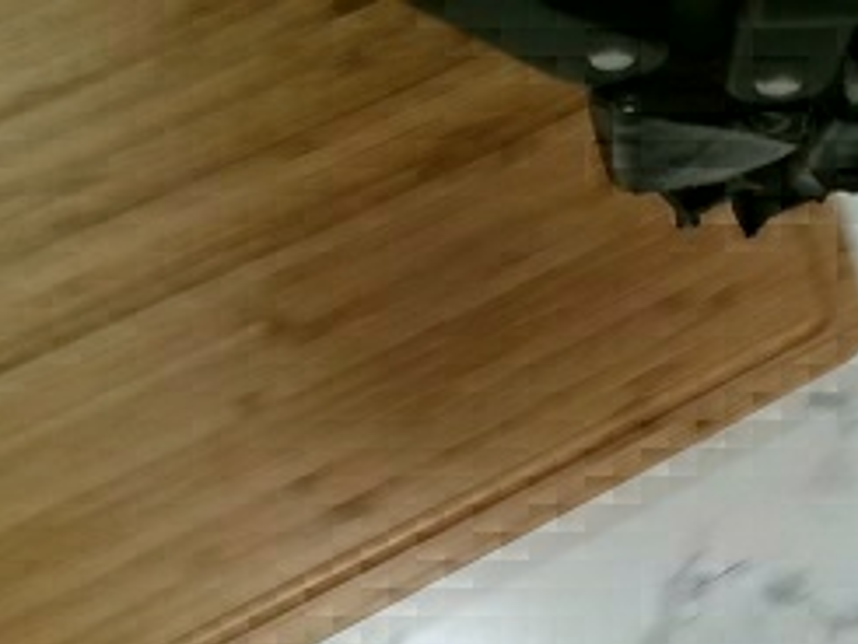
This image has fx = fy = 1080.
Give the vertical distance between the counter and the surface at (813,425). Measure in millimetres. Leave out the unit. 0
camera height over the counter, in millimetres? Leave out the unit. 410
